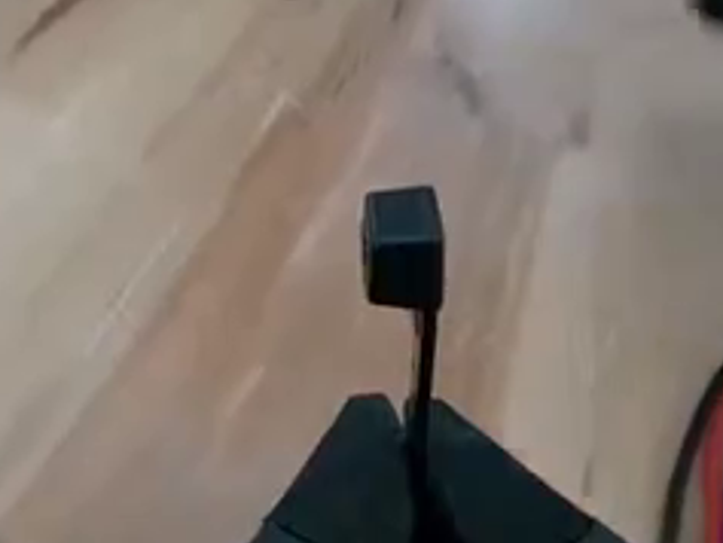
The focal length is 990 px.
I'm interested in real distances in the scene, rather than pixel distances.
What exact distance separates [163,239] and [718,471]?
0.092m

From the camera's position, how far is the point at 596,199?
0.638 ft

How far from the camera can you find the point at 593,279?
6.93 inches

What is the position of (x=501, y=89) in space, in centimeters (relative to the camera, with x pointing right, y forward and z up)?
(3.0, 21.7, 4.0)

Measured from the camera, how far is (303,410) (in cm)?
13.8

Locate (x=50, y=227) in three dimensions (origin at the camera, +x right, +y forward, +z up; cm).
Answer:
(-4.9, 15.2, 0.7)

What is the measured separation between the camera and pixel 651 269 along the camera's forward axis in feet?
0.596

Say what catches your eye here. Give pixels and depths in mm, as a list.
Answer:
- thin black plastic ziptie (401, 266): 93 mm

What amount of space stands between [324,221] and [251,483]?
0.056 m

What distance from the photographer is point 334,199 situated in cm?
17.4

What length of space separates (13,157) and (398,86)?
0.271ft

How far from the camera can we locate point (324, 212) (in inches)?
6.75

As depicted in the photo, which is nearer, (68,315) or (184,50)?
(68,315)

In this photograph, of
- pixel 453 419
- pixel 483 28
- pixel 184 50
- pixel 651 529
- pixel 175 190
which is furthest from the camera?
pixel 483 28

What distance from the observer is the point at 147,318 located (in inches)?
5.64

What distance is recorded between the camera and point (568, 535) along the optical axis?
2.86 inches

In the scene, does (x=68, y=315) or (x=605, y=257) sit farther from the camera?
(x=605, y=257)
